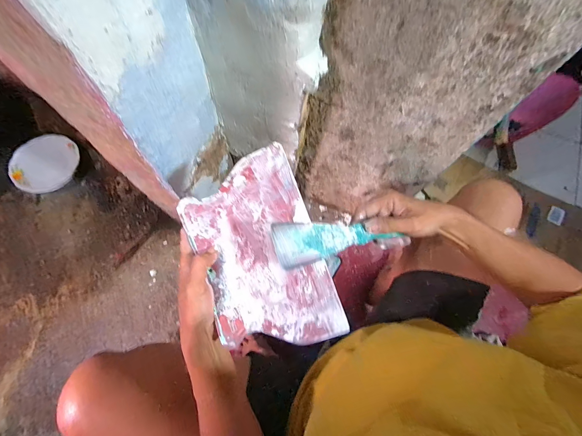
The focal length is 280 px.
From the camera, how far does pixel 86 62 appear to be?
27.3 centimetres

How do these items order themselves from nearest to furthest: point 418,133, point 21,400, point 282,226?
point 282,226
point 418,133
point 21,400

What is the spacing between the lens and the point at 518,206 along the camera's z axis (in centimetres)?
48.1

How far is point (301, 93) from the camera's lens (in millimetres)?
446

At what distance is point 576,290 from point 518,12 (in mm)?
324

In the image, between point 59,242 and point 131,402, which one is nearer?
point 131,402

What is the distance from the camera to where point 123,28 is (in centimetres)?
29.0

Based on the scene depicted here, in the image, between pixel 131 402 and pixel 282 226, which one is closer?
pixel 282 226

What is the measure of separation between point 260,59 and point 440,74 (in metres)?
0.255

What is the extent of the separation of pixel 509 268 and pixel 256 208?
1.117 ft

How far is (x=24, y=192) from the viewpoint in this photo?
89.7cm

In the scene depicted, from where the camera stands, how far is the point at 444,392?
0.296m

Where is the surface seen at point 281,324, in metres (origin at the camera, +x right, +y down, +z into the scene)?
(-0.010, 0.112, 0.295)

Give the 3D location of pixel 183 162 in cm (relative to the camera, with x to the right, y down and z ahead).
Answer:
(-20.3, -10.5, 52.7)

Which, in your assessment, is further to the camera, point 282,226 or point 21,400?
point 21,400

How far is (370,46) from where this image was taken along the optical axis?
15.25 inches

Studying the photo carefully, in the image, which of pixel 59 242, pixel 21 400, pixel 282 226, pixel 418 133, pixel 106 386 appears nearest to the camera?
pixel 282 226

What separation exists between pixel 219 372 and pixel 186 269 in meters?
0.136

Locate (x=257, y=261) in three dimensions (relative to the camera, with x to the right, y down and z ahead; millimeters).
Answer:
(-38, 49, 315)

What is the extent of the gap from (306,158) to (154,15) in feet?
1.418

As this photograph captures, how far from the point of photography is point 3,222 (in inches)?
35.02

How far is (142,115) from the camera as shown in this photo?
374 millimetres

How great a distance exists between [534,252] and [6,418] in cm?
116.9
